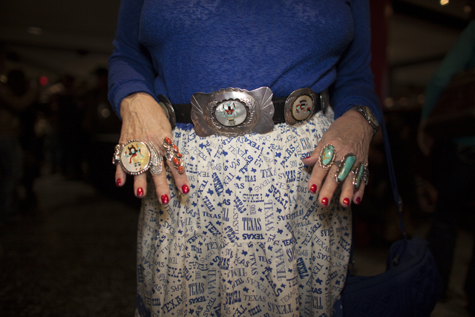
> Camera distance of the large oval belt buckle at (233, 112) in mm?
405 mm.
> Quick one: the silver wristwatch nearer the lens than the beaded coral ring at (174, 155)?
No.
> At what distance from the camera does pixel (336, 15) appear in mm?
441 mm.
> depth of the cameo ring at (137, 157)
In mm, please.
363 mm.
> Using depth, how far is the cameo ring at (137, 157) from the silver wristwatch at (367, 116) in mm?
331 mm.
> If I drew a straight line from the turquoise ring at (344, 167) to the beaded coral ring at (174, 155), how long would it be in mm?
212 mm.
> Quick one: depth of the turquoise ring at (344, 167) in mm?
383 mm.
